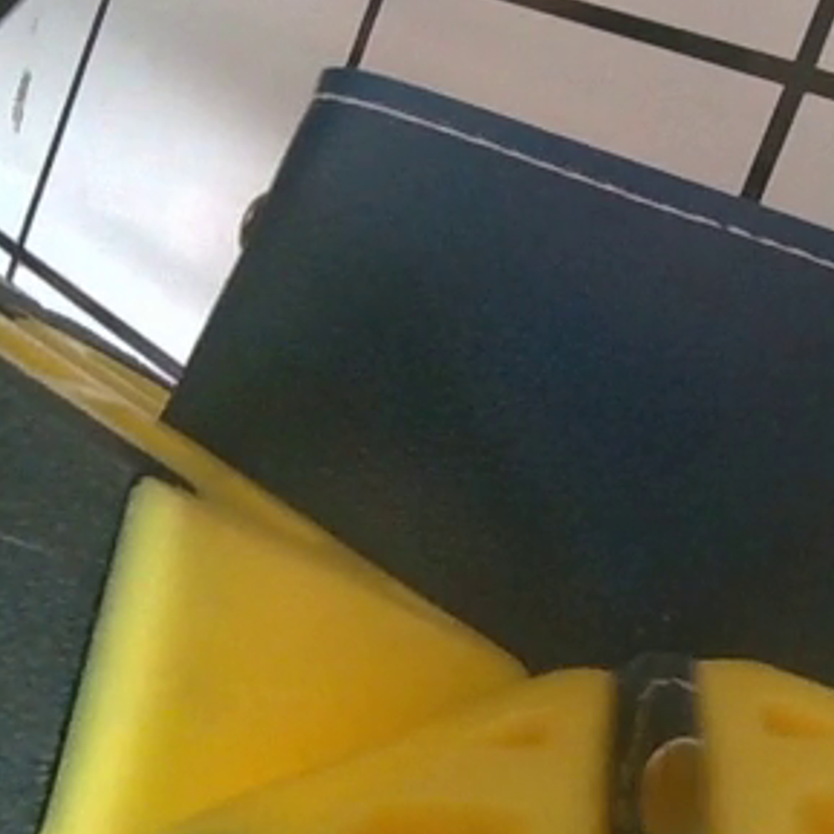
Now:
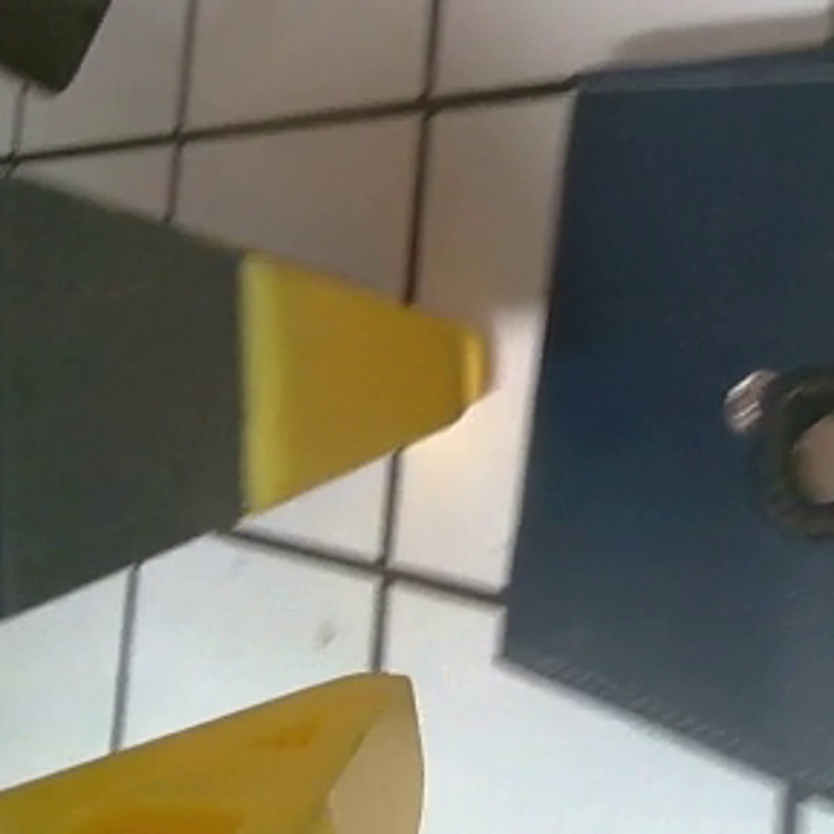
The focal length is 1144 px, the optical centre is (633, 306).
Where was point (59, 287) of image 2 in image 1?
out of view
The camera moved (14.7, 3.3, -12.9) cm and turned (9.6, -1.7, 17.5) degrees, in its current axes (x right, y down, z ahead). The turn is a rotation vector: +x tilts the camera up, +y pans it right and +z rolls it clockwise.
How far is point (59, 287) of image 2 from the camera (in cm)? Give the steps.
Same point in image 1: out of view, so can't triangulate
Depth by eye ≈ 14.9 cm
